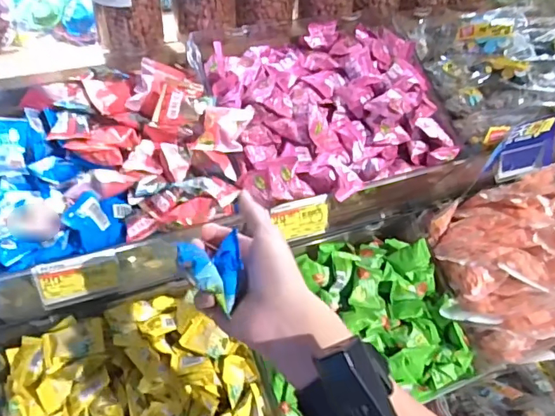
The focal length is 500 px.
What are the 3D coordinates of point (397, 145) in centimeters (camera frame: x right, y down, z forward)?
(14.9, -7.8, 62.2)

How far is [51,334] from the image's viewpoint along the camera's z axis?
612 mm

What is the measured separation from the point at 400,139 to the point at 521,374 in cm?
51.5

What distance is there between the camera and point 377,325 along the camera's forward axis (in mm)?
682

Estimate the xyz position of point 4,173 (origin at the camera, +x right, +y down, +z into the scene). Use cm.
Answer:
(-31.7, -4.0, 57.9)

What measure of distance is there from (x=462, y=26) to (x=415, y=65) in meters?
0.100

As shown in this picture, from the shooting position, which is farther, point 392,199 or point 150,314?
point 392,199

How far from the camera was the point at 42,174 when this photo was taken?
22.22 inches

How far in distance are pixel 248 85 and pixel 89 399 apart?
416 millimetres

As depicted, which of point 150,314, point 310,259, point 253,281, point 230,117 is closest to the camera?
point 253,281

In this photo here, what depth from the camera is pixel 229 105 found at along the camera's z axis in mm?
584

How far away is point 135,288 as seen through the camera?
0.656 m

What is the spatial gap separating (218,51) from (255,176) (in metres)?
0.170

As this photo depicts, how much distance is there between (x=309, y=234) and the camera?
0.591 meters

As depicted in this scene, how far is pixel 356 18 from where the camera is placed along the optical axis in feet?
2.309

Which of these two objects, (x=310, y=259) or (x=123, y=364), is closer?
(x=123, y=364)

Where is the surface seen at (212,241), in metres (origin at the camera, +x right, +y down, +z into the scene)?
(-0.054, 0.028, 0.419)

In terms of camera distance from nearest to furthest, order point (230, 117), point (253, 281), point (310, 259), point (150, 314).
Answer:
1. point (253, 281)
2. point (230, 117)
3. point (150, 314)
4. point (310, 259)

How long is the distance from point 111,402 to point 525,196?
2.077ft

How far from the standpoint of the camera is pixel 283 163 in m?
0.564

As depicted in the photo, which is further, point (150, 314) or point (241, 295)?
point (150, 314)

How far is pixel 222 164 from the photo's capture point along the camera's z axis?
0.543 meters

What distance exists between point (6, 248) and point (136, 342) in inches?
7.80
